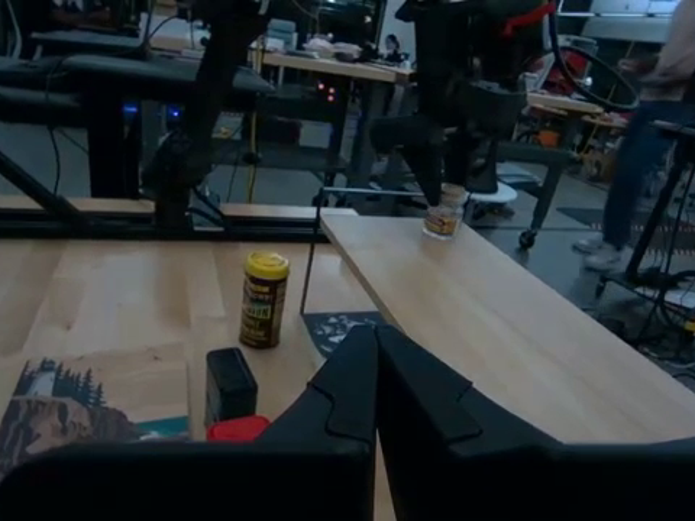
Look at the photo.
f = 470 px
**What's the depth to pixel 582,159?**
Pixel 582,159 sits about 535.4 centimetres away.

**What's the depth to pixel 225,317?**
Pixel 225,317 sits about 59.5 centimetres away.

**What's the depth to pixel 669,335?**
Pixel 669,335 sits about 235.4 centimetres away.

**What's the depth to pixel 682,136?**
Pixel 682,136 sits about 238.5 centimetres away.

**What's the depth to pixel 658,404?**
Pixel 658,404 sits about 33.7 centimetres away.

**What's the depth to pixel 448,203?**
Pixel 448,203 sits about 54.8 centimetres away.

